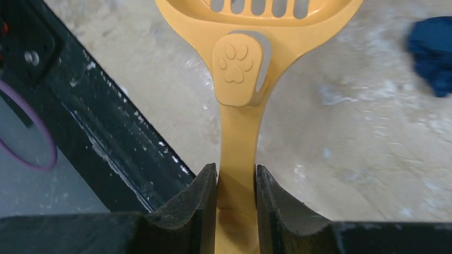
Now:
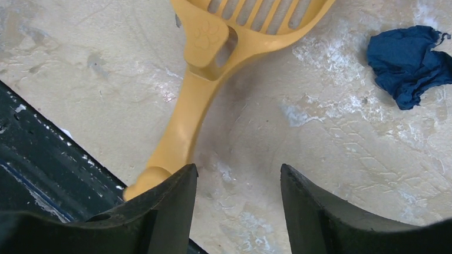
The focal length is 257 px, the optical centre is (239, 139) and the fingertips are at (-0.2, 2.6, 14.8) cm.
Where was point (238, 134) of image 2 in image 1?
[273, 106]
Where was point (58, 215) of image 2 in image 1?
[108, 161]
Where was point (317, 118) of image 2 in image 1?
[350, 99]
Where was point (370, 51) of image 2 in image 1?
[412, 37]
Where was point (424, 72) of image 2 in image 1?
out of view
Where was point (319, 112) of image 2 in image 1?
[353, 94]
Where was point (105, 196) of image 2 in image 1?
[148, 150]
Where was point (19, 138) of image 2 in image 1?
[86, 91]
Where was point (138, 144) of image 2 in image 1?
[183, 107]
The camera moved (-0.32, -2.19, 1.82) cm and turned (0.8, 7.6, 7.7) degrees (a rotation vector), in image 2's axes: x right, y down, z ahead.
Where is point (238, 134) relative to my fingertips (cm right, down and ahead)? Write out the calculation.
Same point in image 1: (273, 106)
Lens distortion: small
Corrected for the turn = (273, 106) rotated by (-0.8, -7.6, -7.7) degrees = (234, 108)
Shift in y = 108 − 134 = -26 px
Pixels from centre = 108 − 139 = -31 px
Depth = (focal length × move down − pixels from centre × move ahead) ÷ shift = (257 × (-2.19) − (-31) × 1.82) ÷ (-26) = (-562.83 − (-56.42)) ÷ (-26) = -506.41 ÷ (-26) = 19.5 cm
Right of the camera = (x − centre x) × depth ÷ focal length = (238 − 239) × 19.5 ÷ 257 = -0.1 cm
Down from the camera = (y − centre y) × depth ÷ focal length = (134 − 139) × 19.5 ÷ 257 = -0.4 cm
Offset = (right, down, depth) − fingertips = (-0.1, -0.4, 19.5) − (-0.2, 2.6, 14.8) = (0.1, -3.0, 4.7) cm
Between the fingers? no
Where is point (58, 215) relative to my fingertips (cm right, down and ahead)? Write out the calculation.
Same point in image 1: (108, 161)
Lens distortion: small
Corrected for the turn = (108, 161) rotated by (-0.8, -7.6, -7.7) degrees = (66, 188)
Shift in y = 188 − 215 = -27 px
Pixels from centre = 188 − 139 = 49 px
Depth = (focal length × move down − pixels from centre × move ahead) ÷ shift = (257 × (-2.19) − 49 × 1.82) ÷ (-27) = (-562.83 − 89.18) ÷ (-27) = -652.01 ÷ (-27) = 24.1 cm
Right of the camera ≈ -17.3 cm
Down from the camera ≈ 7.3 cm
Offset = (right, down, depth) − fingertips = (-17.3, 7.3, 24.1) − (-0.2, 2.6, 14.8) = (-17.1, 4.7, 9.3) cm
Between the fingers? no
